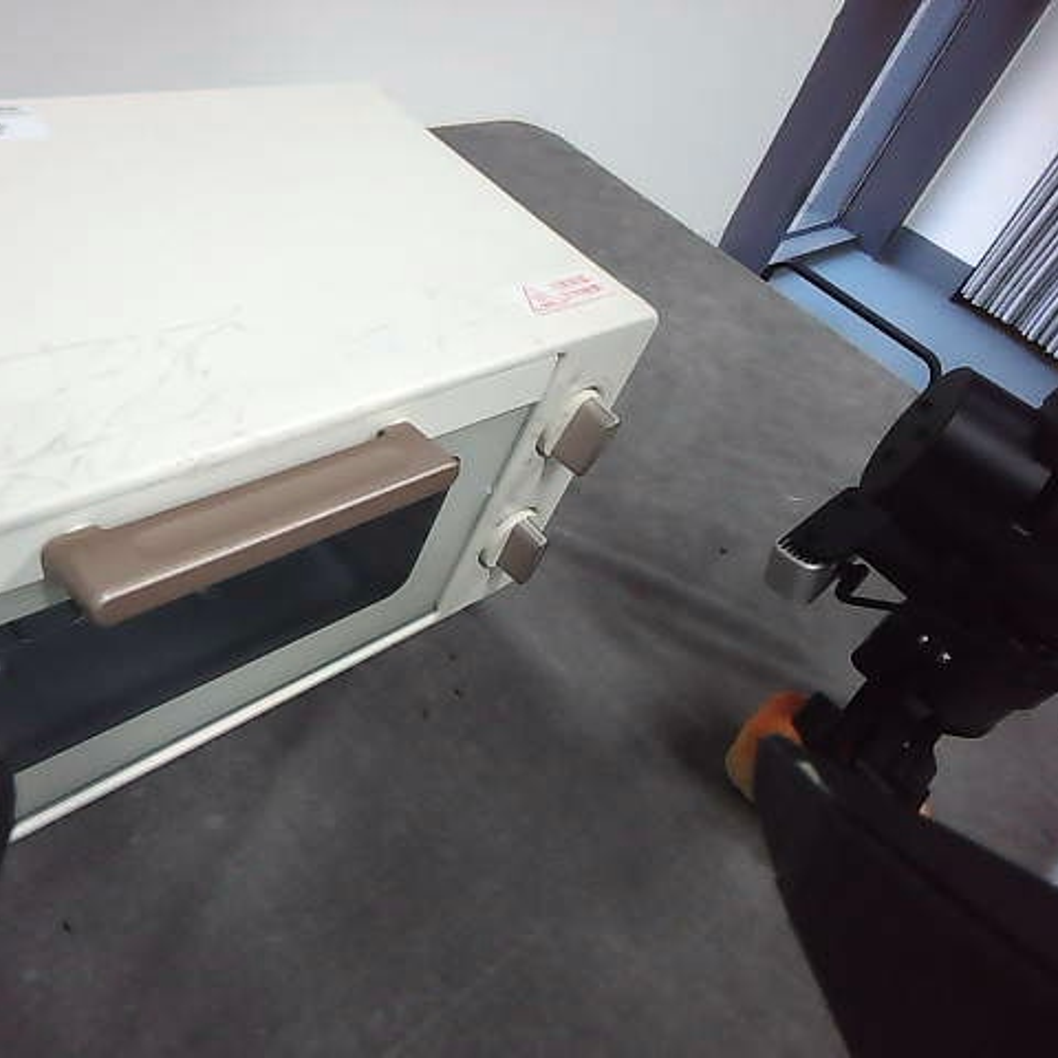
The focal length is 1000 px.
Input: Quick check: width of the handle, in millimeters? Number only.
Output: 25
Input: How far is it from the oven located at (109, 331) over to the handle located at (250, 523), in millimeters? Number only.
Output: 80
